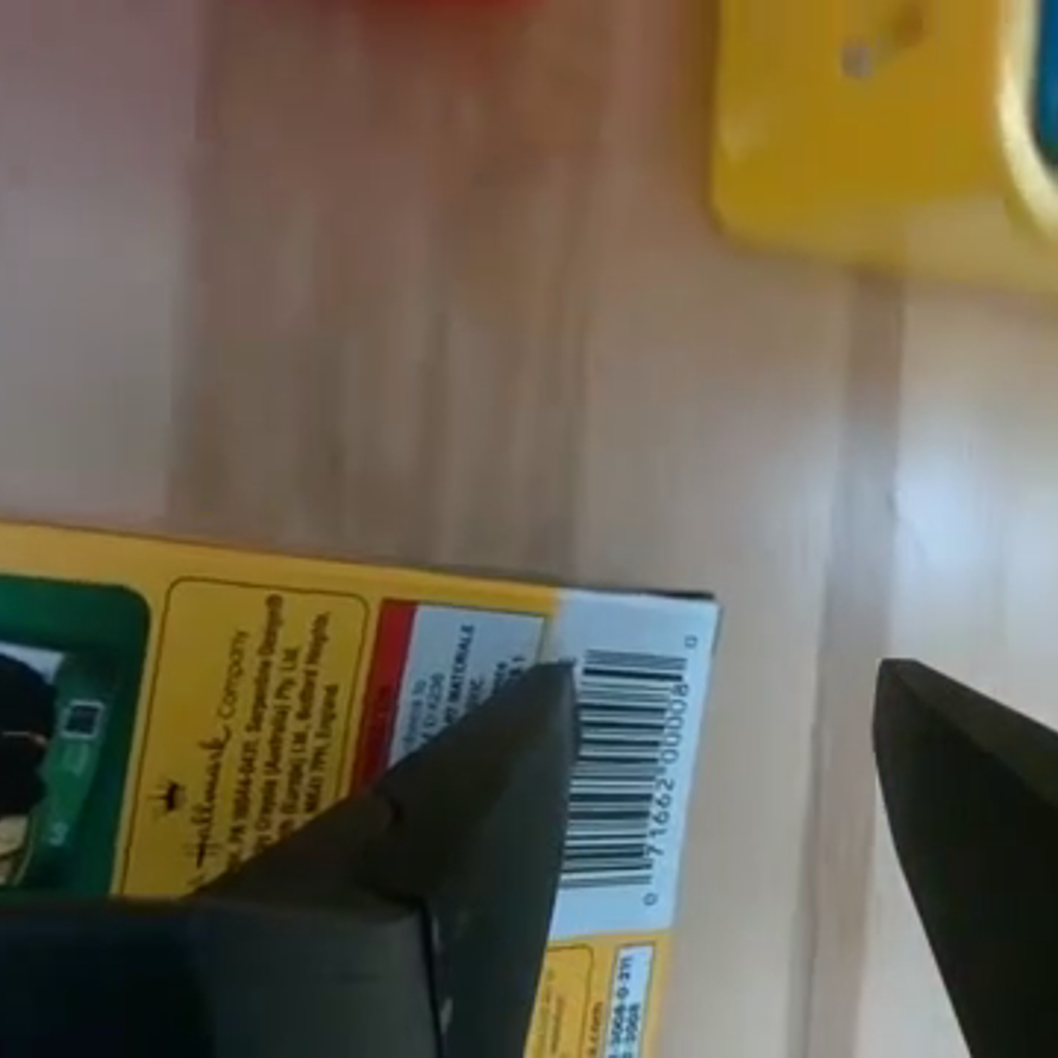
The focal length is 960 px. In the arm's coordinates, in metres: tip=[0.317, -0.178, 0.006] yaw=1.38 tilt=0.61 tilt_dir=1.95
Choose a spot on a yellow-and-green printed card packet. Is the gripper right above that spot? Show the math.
Yellow-and-green printed card packet: pixel (142, 771)
Going straight down, the gripper lands at: (644, 677)
Offset right in the image ≈ -0.059 m
Offset up in the image ≈ -0.003 m
Image right, in the arm's axes = (cos(yaw), sin(yaw)) = (cos(1.38), sin(1.38)) = (0.190, 0.982)
Image up, in the arm's axes = (-sin(yaw), cos(yaw)) = (-0.982, 0.190)
Move = offset right · image right + offset up · image up = -0.059 · (0.190, 0.982) + (-0.003) · (-0.982, 0.190) = (-0.008, -0.059) m
Target = tip + move = (0.317, -0.178) + (-0.008, -0.059) = (0.309, -0.237) m
Length of the move = √((-0.008)² + (-0.059)²) = 0.060 m
Lined up (within 0.02 m)? 0.060 ≥ 0.02, so no
